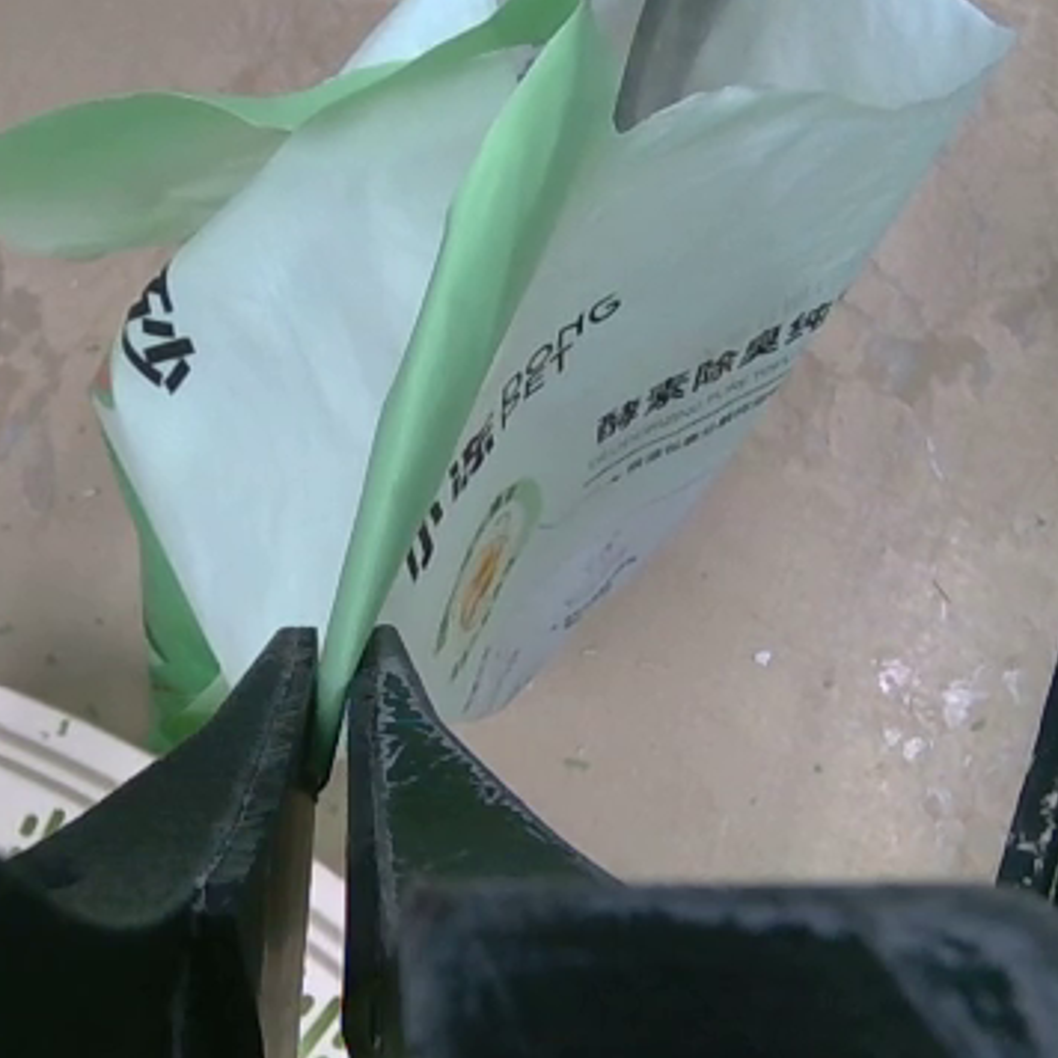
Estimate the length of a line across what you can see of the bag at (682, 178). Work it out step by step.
Physical size ≈ 19.0 cm
Opposite edges: (117, 463), (991, 24)
Size in the image = sqrt((991 - 117)^2 + (463 - 24)^2) = 978 px
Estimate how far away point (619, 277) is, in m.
0.216
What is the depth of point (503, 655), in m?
0.300
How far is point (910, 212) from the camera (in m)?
0.452
